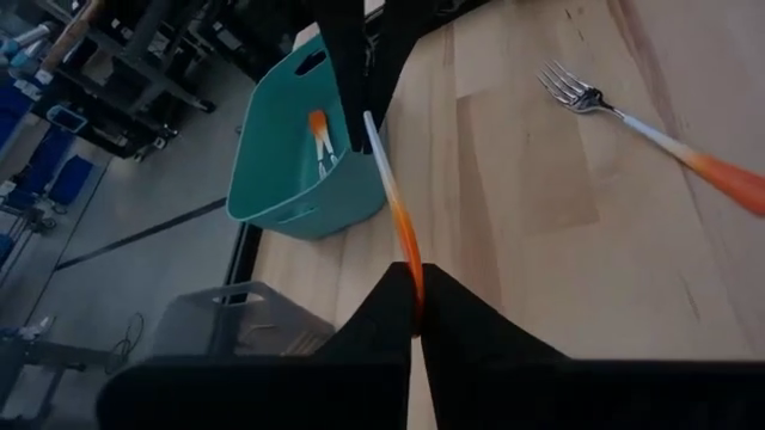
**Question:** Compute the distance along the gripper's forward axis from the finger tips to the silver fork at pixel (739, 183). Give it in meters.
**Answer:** 0.098

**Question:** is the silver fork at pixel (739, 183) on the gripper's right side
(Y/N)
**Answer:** Y

